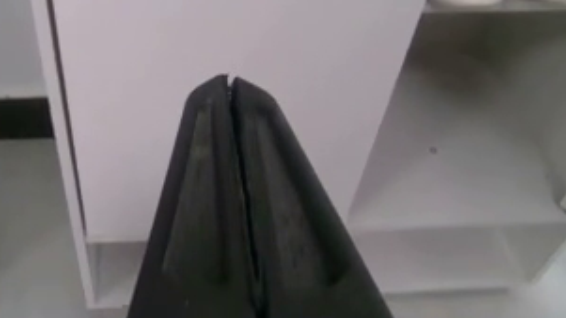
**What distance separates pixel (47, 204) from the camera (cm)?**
60.0

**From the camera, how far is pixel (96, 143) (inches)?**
14.7

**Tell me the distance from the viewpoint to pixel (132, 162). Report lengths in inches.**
15.4

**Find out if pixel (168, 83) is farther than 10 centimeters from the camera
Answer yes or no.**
Yes.

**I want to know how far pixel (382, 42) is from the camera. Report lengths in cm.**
35.2

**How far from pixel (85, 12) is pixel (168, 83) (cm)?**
6.7

